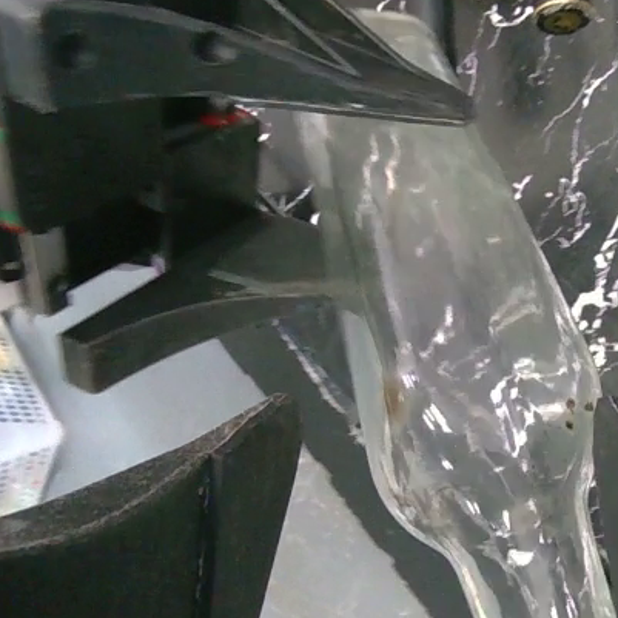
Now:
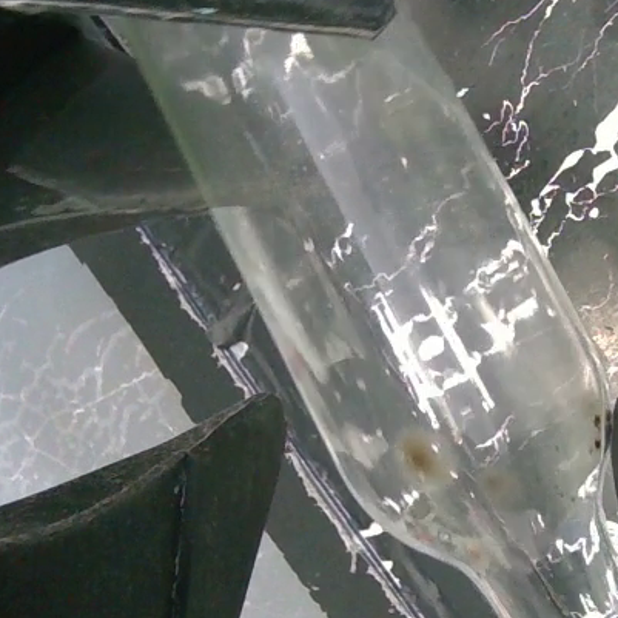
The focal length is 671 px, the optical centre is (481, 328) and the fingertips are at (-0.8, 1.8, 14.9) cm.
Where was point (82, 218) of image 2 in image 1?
[259, 299]
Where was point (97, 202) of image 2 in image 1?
[268, 289]
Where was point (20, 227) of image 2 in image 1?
[217, 304]
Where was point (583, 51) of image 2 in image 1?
out of view
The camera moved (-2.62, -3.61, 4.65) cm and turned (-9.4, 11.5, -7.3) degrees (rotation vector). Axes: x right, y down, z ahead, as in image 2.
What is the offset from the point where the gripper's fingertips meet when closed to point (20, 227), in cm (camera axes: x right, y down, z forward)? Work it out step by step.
In image 1: (217, 304)
Lens distortion: small
Corrected for the turn = (217, 304) rotated by (9.4, -11.5, 7.3) degrees = (50, 135)
Parallax in y = 135 - 227 = -92 px
Pixels from centre = 135 - 328 = -193 px
Depth = (focal length * move down - pixels from centre * move ahead) / parallax = (671 * (-3.61) - (-193) * 4.65) / (-92) = (-2422.31 - (-897.45)) / (-92) = -1524.86 / (-92) = 16.6 cm
Right of the camera ≈ -11.6 cm
Down from the camera ≈ -2.5 cm
Offset = (right, down, depth) - fingertips = (-11.6, -2.5, 16.6) - (-0.8, 1.8, 14.9) = (-10.8, -4.3, 1.7) cm
If I closed now, would that point be between the fingertips? no
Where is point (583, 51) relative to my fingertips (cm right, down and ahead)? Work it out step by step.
In image 1: out of view, so can't triangulate
Depth ≈ 30.4 cm
Right of the camera ≈ 4.6 cm
Down from the camera ≈ -12.7 cm
Offset = (right, down, depth) - fingertips = (4.6, -12.7, 30.4) - (-0.8, 1.8, 14.9) = (5.4, -14.5, 15.5) cm
If I closed now, would that point be between the fingertips? no
